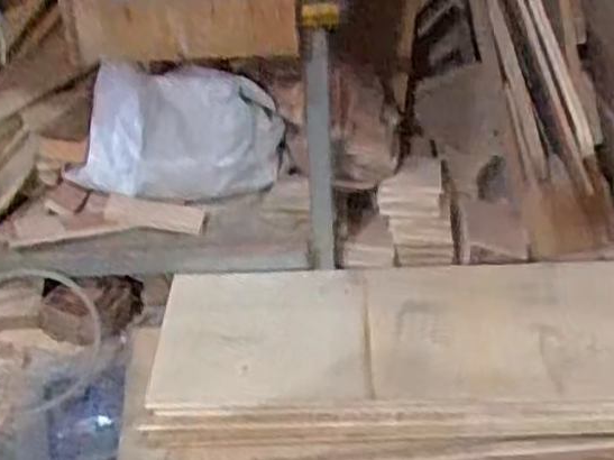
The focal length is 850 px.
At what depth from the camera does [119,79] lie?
3.410 feet

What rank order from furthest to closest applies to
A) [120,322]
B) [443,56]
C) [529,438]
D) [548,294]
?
[443,56]
[120,322]
[548,294]
[529,438]

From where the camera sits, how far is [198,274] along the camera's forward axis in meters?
1.063

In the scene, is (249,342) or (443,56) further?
(443,56)

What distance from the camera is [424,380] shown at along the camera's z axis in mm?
889

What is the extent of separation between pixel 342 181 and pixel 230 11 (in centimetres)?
32.0

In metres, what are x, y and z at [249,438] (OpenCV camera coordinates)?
(-0.058, 0.212, 0.868)

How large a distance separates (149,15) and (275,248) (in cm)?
32.8

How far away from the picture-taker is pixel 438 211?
1.129m

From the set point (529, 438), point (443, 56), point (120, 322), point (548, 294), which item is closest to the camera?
point (529, 438)

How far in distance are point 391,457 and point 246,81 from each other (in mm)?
494

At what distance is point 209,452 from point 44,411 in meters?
0.247

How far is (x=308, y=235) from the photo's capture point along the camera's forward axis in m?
1.062

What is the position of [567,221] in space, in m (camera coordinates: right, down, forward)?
(0.353, -0.011, 1.175)

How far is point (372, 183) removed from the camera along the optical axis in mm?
1156

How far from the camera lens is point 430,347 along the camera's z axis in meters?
0.924

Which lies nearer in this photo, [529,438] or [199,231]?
[529,438]

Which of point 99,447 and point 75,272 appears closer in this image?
point 99,447

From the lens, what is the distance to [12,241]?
1054mm

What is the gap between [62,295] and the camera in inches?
42.21

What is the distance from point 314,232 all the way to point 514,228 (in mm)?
288

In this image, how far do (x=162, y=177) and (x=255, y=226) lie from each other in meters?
0.158

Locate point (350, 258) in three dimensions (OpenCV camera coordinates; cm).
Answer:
(5.6, 3.7, 109.5)
